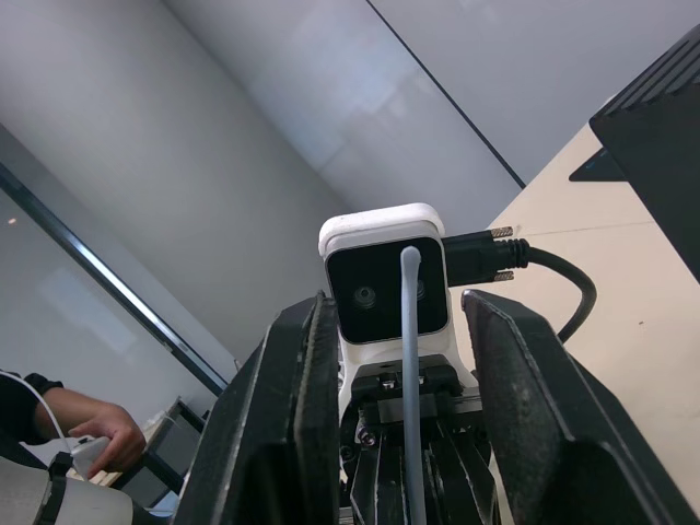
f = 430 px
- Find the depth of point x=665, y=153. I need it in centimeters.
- 15.9 cm
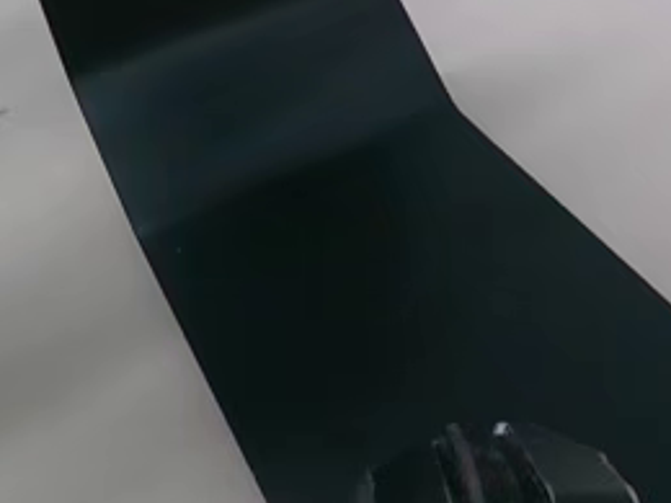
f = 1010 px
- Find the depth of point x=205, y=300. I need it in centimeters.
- 13.3 cm
